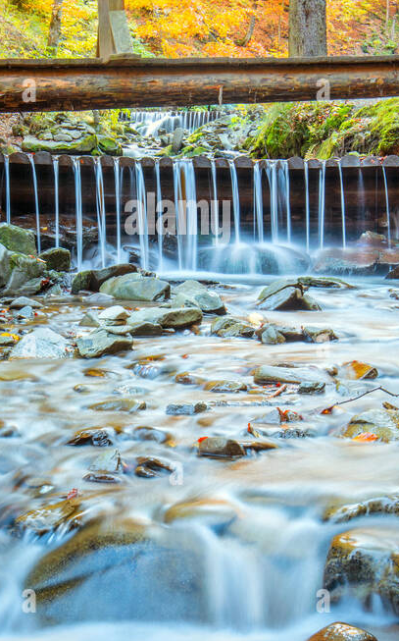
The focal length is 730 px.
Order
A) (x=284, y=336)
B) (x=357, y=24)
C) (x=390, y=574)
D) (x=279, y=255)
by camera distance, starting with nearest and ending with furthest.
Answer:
(x=390, y=574), (x=284, y=336), (x=279, y=255), (x=357, y=24)

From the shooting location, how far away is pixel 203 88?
26.4ft

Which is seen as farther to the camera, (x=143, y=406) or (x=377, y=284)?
(x=377, y=284)

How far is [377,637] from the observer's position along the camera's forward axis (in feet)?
8.25

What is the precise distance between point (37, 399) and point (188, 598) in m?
2.18

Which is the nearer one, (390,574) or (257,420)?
(390,574)

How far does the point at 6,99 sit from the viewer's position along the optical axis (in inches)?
320

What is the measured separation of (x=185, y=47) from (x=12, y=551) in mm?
21542

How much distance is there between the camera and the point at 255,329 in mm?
6622

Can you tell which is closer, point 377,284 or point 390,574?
point 390,574

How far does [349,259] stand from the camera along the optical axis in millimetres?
10549

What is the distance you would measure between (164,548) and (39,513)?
58 centimetres

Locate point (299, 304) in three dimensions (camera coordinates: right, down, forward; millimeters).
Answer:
(1074, -184, 7894)

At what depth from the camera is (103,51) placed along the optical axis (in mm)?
7856

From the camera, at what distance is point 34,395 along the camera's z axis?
4.74 meters

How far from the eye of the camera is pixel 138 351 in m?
5.98

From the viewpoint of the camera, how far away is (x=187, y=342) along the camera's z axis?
6329 mm

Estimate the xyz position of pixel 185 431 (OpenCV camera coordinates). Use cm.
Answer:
(-8, 59, 402)

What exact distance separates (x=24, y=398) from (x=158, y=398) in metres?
0.86

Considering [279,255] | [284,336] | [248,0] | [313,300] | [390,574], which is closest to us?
[390,574]

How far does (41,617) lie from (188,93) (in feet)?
21.4

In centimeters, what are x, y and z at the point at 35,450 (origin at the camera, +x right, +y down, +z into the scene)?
(-85, 67, 382)

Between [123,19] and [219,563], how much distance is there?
669 centimetres
